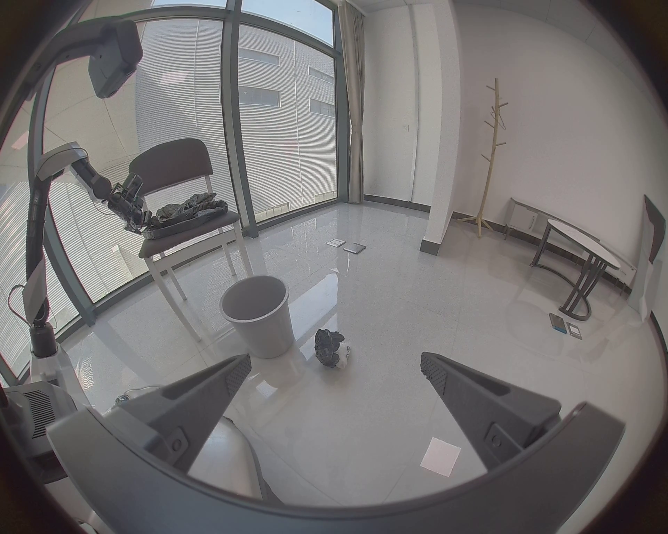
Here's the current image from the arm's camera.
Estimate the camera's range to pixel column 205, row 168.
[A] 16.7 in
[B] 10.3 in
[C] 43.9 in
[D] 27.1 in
[D]
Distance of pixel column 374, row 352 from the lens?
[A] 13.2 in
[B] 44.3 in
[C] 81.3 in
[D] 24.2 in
[D]
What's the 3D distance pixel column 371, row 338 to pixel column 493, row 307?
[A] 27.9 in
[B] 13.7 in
[A]
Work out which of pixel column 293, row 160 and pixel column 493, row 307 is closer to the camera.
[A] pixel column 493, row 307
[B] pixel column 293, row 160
[A]
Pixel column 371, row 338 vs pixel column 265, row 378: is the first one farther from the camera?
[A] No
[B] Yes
[B]
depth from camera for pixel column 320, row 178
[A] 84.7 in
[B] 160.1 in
[A]
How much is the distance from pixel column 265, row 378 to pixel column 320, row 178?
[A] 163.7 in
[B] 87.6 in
[B]
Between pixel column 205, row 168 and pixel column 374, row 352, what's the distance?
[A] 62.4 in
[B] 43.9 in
[B]
